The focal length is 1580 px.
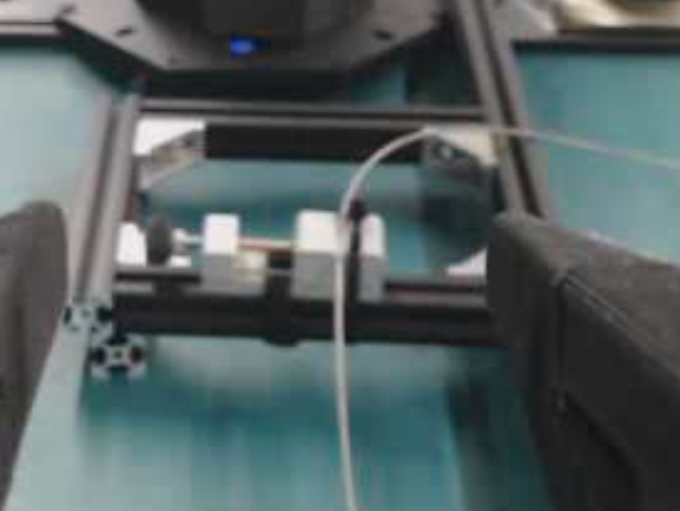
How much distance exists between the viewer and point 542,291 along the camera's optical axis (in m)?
0.144

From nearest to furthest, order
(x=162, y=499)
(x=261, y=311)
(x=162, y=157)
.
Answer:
(x=162, y=499)
(x=261, y=311)
(x=162, y=157)

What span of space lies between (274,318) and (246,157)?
0.423 feet

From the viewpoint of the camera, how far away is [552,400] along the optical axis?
147mm

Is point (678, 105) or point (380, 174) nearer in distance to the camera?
point (380, 174)

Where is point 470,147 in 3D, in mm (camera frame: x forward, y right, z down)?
(661, 54, -45)

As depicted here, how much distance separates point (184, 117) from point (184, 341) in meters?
0.118

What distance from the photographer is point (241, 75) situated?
72.9 centimetres

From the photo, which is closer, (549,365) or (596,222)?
(549,365)

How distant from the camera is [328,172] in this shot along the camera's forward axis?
2.287ft

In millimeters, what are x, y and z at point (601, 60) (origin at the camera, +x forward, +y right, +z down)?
(797, 131, -98)

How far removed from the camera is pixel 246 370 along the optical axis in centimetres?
58.6

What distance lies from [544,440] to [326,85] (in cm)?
59.7

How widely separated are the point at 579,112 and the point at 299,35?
0.138 meters

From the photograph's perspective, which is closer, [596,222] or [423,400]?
[423,400]

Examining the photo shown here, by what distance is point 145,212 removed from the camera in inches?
25.52

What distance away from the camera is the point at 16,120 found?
725 millimetres

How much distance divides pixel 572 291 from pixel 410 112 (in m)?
0.549

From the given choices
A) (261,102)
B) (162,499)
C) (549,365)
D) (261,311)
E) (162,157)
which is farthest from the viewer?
(261,102)

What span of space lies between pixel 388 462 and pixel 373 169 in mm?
188

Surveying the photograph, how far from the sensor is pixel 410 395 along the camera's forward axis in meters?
0.579

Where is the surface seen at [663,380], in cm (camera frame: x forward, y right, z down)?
(11.2, 2.3, 0.9)

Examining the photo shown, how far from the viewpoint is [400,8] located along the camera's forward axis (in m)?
0.781
